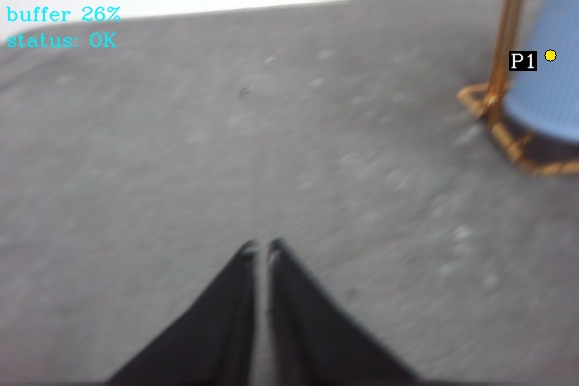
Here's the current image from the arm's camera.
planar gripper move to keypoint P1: right: 0.174 m and up: 0.024 m
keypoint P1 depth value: 0.282 m
